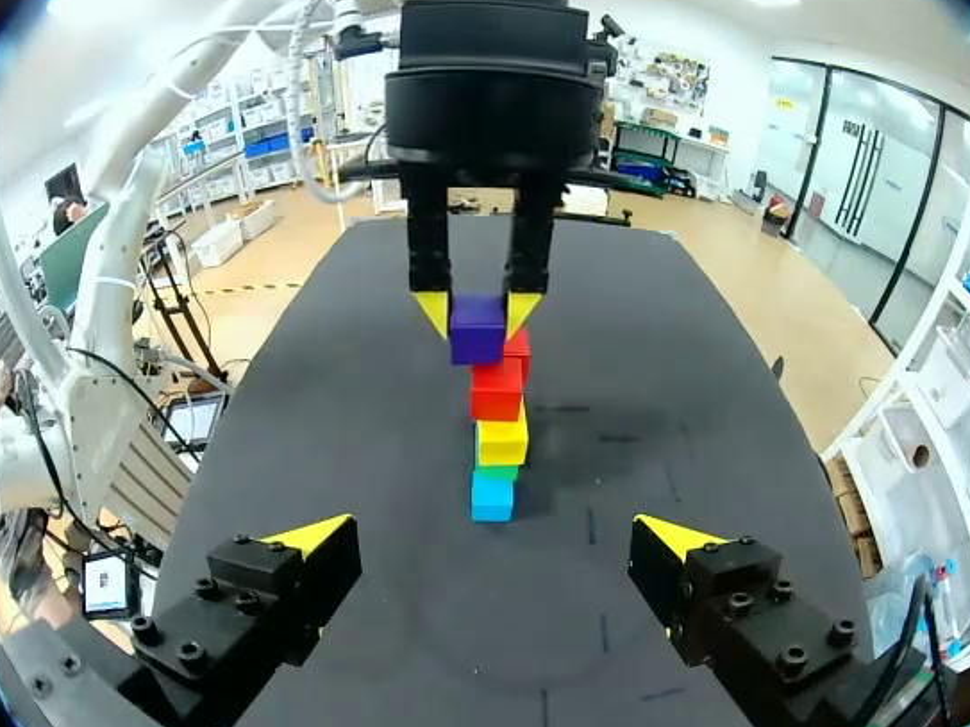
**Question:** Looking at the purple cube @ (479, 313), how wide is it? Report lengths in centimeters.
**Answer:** Something like 2.9cm.

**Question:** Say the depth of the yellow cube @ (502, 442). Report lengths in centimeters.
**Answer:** Close to 23.5cm.

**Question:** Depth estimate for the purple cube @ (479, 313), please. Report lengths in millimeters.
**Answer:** It's 208mm away.

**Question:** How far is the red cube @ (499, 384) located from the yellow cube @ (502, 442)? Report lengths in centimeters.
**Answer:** They're about 3.7cm apart.

